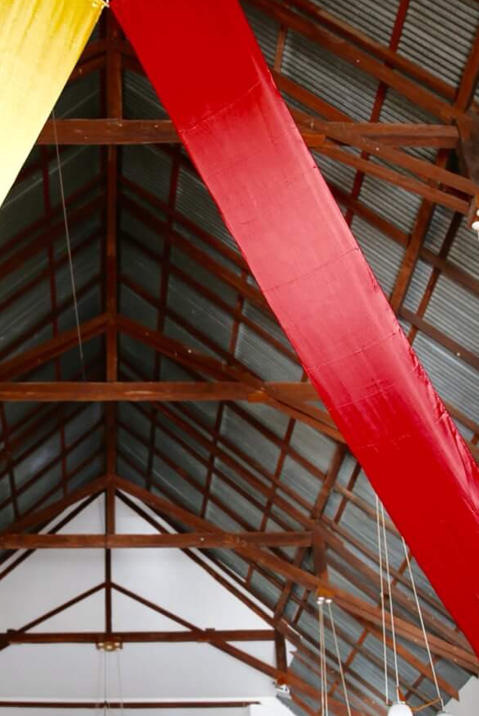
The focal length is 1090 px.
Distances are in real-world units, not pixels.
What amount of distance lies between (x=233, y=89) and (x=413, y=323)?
5.87 meters

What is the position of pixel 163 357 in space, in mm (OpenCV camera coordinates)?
(-1011, 9, 14531)

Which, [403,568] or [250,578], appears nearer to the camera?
[403,568]

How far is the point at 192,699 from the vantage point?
1678cm

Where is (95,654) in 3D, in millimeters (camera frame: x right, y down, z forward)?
(-2251, 4674, 16784)

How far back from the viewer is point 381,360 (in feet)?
11.8

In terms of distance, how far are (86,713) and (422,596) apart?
279 inches

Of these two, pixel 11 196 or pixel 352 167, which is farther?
pixel 11 196

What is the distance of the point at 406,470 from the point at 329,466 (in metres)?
8.82

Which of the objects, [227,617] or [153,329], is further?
[227,617]

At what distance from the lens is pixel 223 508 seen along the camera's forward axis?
15.7 m

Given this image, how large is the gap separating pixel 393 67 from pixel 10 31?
484 cm

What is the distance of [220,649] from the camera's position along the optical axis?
56.0ft

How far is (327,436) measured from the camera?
37.3 feet

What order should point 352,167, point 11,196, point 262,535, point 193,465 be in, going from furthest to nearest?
1. point 193,465
2. point 262,535
3. point 11,196
4. point 352,167

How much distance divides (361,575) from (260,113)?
9486 mm

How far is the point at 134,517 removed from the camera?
57.3 ft

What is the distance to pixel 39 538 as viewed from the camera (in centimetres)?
1323

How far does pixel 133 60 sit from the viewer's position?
386 inches

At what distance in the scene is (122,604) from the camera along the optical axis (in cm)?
1698

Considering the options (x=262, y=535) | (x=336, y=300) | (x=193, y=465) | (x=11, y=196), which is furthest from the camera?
(x=193, y=465)

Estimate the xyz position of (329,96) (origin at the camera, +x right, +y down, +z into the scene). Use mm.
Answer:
(662, -1981, 8990)

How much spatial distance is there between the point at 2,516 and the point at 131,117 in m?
6.88
